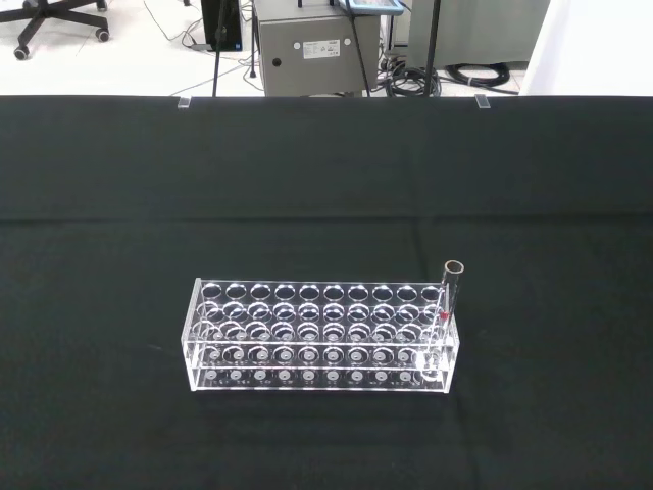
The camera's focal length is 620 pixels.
Input: Depth estimate for the point at (211, 341), please. Answer in centimeters.
Output: 58.5
Input: what is distance of the rack at (321, 335) to the camera
Answer in centimeters.
Output: 61.7
Input: Quick one: depth of the test tube at (451, 290) (centimeters)?
Output: 54.6
Input: How far is the point at (59, 63) beyond the point at (568, 51) as seen from the camera (centimeters)?
Output: 116.8
